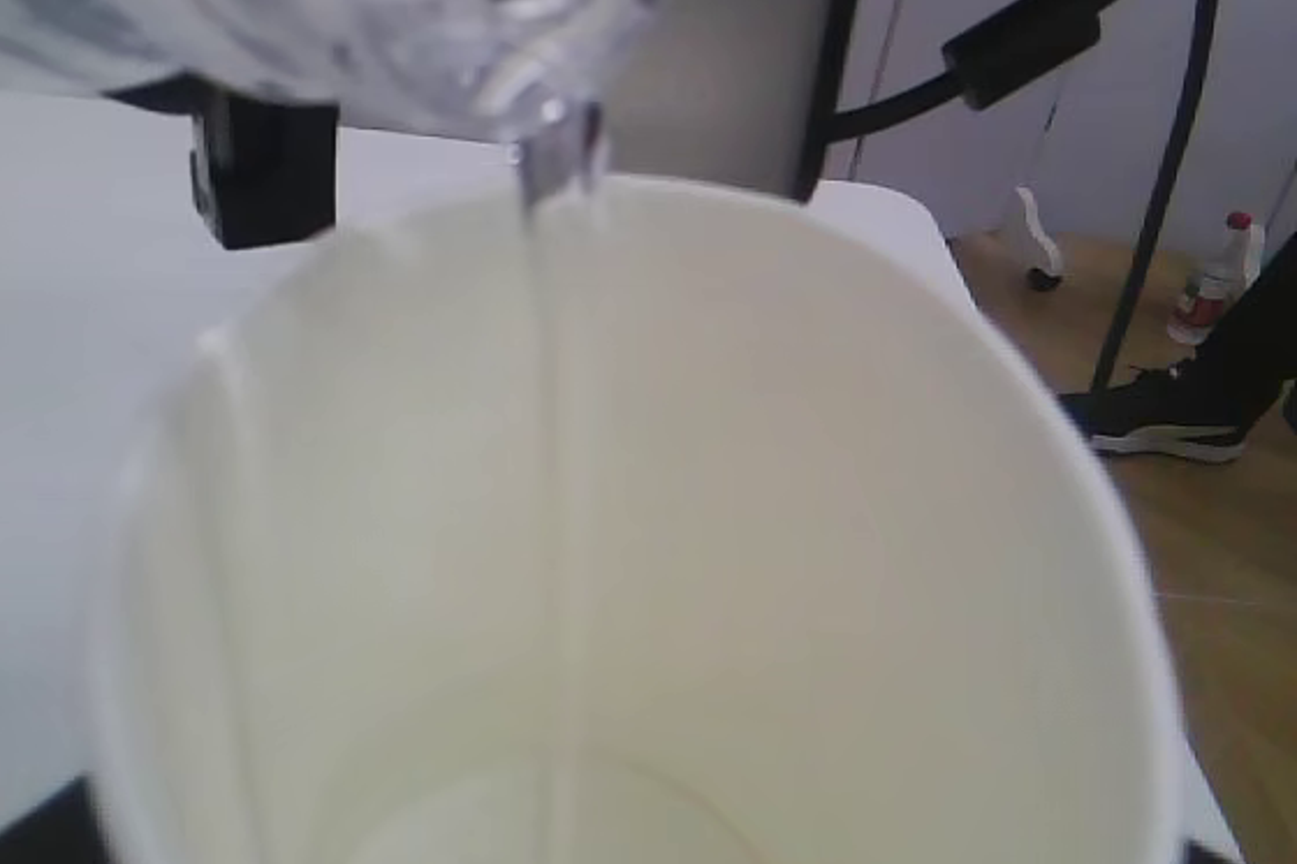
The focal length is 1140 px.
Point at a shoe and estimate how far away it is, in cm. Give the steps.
Location: (1175, 411)
Edge pixels: (1165, 451), (1173, 366)
Span in pixels = sqrt((1173 - 1165)^2 + (451 - 366)^2) = 85 px
Actual span: about 14.2 cm
Depth = focal length * actual span / span in pixels = 1140 * 14.2 / 85 = 190.4 cm
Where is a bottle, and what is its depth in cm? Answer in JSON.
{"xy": [1217, 283], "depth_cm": 216.3}
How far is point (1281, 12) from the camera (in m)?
2.07
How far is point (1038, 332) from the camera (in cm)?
211.6
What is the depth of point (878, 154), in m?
2.29
